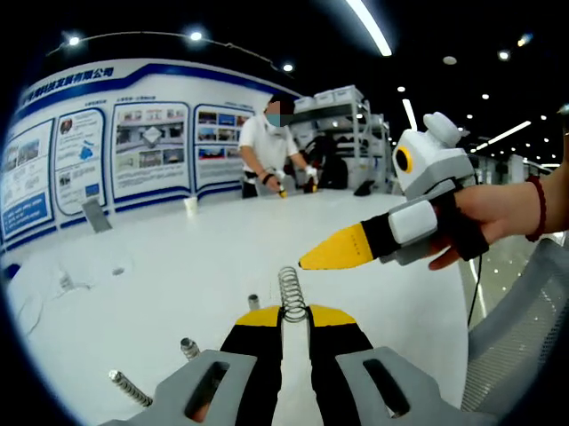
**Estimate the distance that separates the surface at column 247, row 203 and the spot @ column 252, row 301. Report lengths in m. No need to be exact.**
1.0 metres

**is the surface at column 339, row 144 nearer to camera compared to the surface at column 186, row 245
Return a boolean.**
False

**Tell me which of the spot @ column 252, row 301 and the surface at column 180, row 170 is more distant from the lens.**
The surface at column 180, row 170

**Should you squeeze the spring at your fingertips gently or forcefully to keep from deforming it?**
Gently

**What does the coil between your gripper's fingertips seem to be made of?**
Metal wire

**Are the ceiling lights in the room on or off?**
They are on

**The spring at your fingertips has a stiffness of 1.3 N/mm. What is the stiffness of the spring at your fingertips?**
The spring's stiffness is 1.3 N/mm.

